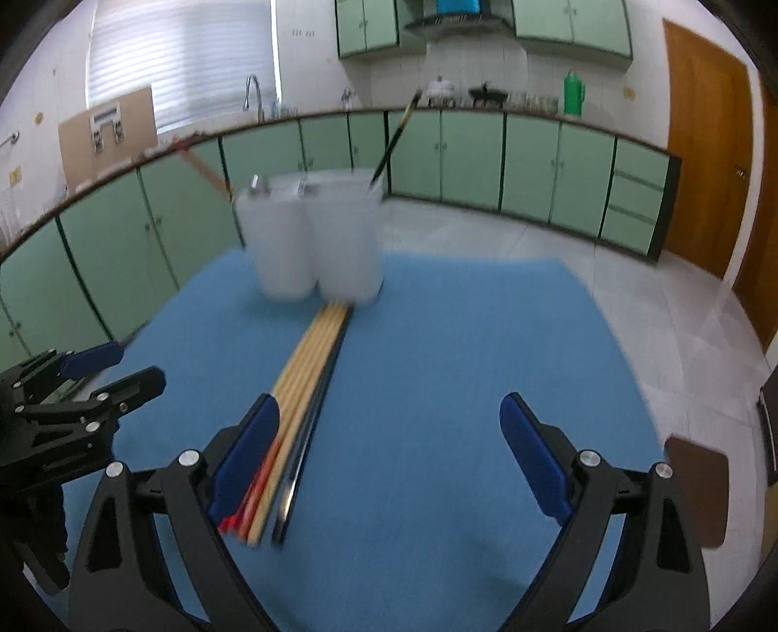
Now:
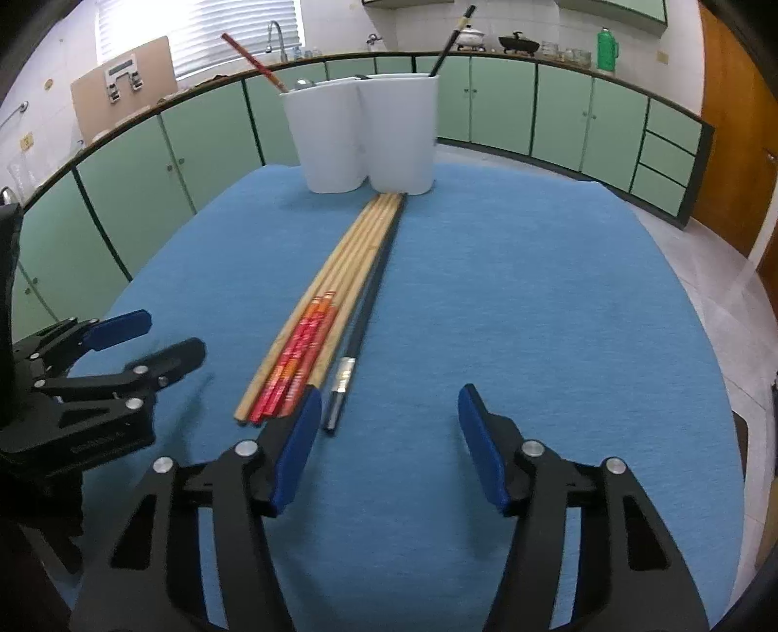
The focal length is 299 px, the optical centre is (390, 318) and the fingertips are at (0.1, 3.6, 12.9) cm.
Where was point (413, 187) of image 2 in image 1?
[359, 294]
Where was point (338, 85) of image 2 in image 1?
[287, 202]
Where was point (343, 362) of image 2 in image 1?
[287, 484]
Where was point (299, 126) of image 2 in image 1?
[250, 239]
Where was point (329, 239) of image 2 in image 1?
[279, 362]
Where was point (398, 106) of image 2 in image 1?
[340, 225]
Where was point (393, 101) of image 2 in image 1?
[336, 220]
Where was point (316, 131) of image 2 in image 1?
[268, 243]
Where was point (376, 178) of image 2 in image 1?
[324, 287]
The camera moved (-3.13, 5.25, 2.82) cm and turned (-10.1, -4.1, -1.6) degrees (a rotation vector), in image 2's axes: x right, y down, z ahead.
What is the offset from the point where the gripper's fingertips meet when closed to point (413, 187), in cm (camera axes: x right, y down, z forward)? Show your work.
Same point in image 1: (359, 294)
Lens distortion: too large to triangulate
Depth ≈ 27.4 cm
Right of the camera ≈ 2.3 cm
Down from the camera ≈ -12.9 cm
From the fingertips = (right, down, depth) - fingertips = (2.3, -12.9, 27.4) - (0.1, 3.6, 12.9) = (2.2, -16.5, 14.5) cm
If I closed now, would that point be between the fingertips? no
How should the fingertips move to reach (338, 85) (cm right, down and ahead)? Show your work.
Same point in image 1: (287, 202)
Lens distortion: too large to triangulate
Depth ≈ 20.0 cm
Right of the camera ≈ -4.6 cm
Down from the camera ≈ -20.4 cm
From the fingertips = (right, down, depth) - fingertips = (-4.6, -20.4, 20.0) - (0.1, 3.6, 12.9) = (-4.7, -24.0, 7.1) cm
If I closed now, would that point be between the fingertips? no
